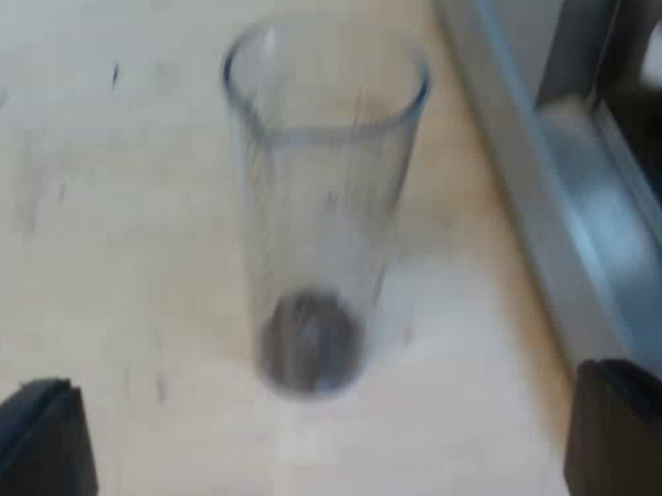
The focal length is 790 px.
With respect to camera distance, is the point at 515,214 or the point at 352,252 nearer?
the point at 352,252

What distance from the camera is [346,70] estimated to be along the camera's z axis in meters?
0.227

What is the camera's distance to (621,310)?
0.236m

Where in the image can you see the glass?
(322, 180)

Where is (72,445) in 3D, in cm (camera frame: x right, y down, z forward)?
(-3.6, 2.8, 11.1)

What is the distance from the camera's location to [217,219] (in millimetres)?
328

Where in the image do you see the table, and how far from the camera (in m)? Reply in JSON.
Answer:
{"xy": [72, 180], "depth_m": 0.340}

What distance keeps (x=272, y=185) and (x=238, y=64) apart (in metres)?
0.036

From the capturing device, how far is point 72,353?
27.9 cm

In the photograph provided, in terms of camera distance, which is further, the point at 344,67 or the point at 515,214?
the point at 515,214

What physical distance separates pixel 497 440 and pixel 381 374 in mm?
44

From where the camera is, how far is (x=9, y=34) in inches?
16.24

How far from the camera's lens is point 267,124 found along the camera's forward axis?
0.233 meters

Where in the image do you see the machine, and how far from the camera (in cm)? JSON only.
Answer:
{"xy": [558, 218], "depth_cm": 27.0}

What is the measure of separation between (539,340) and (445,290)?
3.9 cm

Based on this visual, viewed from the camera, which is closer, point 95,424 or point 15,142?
point 95,424

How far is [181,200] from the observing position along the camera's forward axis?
1.100ft

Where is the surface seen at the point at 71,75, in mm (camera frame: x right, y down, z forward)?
(-128, -85, 391)

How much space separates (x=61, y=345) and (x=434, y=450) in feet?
0.441

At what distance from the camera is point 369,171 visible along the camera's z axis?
0.198m
